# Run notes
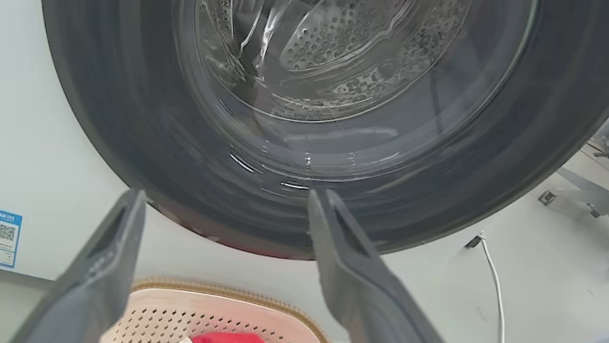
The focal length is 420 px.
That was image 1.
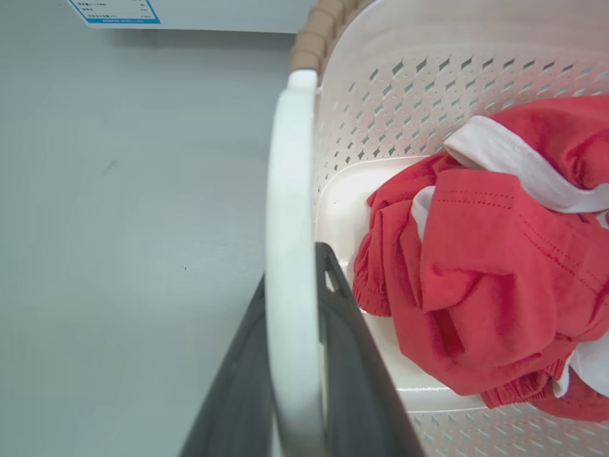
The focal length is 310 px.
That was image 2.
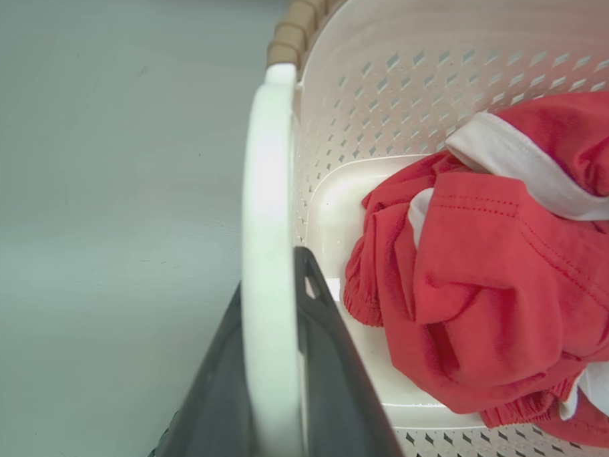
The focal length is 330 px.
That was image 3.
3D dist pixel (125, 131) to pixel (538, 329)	43 centimeters.
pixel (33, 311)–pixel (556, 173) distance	46 centimeters.
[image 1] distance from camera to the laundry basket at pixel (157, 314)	47 centimeters.
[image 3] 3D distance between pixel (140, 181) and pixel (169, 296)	15 centimeters.
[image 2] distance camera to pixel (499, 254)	14 centimeters.
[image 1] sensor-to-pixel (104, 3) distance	29 centimeters.
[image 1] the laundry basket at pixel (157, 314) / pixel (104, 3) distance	35 centimeters.
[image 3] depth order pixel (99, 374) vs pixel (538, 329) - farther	Pixel (99, 374).
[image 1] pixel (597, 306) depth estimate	152 centimeters.
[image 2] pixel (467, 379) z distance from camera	16 centimeters.
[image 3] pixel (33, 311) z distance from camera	32 centimeters.
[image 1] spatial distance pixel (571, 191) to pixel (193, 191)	238 centimeters.
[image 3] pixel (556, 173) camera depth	17 centimeters.
